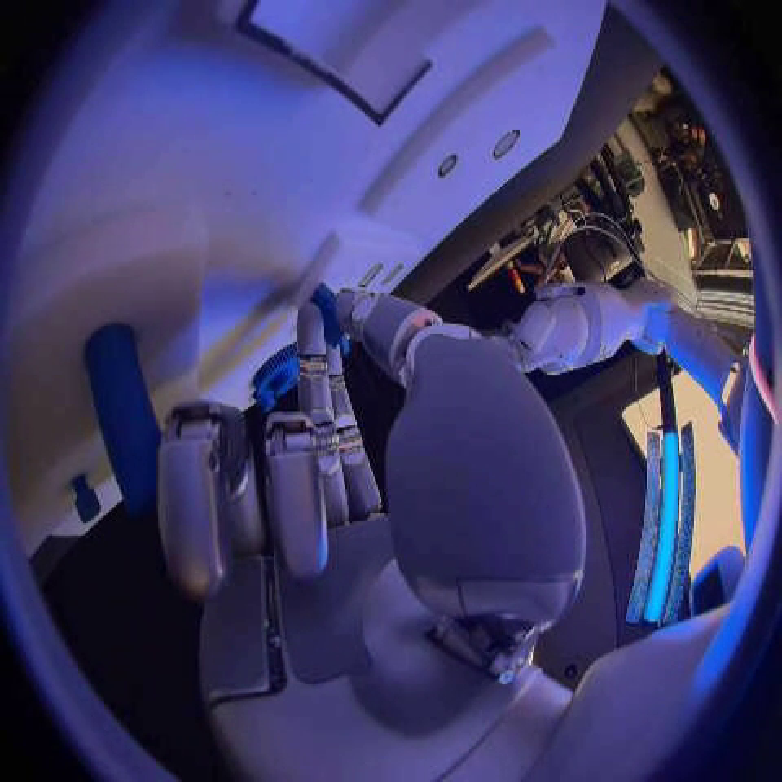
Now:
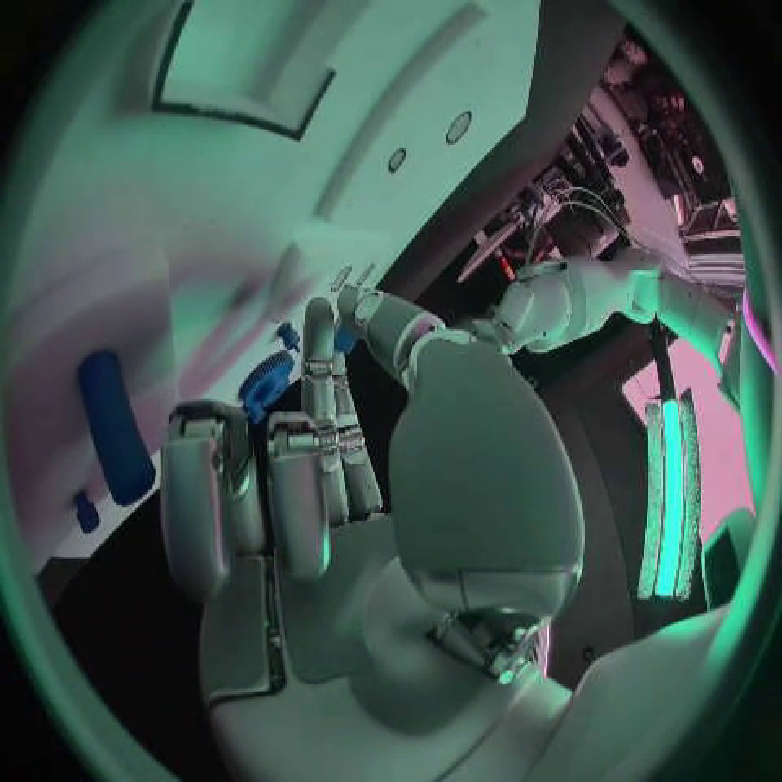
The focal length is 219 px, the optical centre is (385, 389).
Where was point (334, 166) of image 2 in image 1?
[388, 161]
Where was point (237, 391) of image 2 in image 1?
[250, 379]
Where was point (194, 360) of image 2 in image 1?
[216, 342]
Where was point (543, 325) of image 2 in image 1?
[561, 347]
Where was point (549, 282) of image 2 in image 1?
[569, 306]
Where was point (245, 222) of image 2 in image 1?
[294, 201]
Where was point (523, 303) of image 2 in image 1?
[544, 325]
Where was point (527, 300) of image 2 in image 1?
[547, 322]
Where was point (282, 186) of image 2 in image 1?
[337, 171]
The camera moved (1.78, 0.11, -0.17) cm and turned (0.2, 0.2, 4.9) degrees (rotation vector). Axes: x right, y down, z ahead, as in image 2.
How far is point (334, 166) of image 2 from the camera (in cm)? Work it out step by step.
In image 1: (388, 161)
Lens distortion: too large to triangulate
Depth ≈ 8.0 cm
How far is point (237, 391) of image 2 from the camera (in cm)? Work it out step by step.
In image 1: (250, 379)
Lens distortion: too large to triangulate
Depth ≈ 17.5 cm
